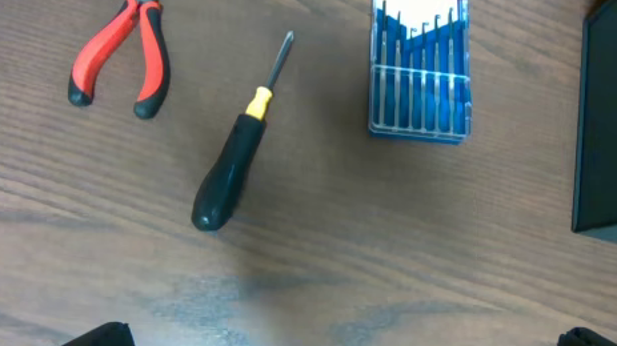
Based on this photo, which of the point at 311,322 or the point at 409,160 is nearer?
the point at 311,322

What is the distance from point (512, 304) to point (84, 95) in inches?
12.01

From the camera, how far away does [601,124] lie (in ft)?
0.957

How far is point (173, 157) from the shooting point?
28.5cm

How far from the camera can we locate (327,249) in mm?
275

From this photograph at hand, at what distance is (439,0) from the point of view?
325 millimetres

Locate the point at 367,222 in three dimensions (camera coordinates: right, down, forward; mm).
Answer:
(39, 33, 281)

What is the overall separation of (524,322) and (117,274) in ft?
0.845

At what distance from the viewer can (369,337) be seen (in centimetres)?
26.1

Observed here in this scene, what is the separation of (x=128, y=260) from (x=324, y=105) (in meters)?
0.158

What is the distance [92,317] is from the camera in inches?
10.06

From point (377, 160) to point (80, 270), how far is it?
0.195m

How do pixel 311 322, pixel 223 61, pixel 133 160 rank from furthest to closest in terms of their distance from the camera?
pixel 223 61, pixel 133 160, pixel 311 322

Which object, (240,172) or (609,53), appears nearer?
(240,172)

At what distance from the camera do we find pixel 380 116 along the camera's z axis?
0.292m

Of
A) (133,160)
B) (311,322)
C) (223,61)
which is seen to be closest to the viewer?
(311,322)

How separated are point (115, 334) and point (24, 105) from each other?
0.252m

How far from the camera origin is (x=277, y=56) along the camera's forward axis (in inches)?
12.20

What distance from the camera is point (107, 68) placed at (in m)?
0.299

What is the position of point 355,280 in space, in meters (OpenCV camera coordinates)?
(0.030, 0.068, 0.270)

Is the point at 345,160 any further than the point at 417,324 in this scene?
Yes

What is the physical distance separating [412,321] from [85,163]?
0.226 meters

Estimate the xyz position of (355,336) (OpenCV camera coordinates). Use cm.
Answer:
(2.9, 10.1, 26.1)
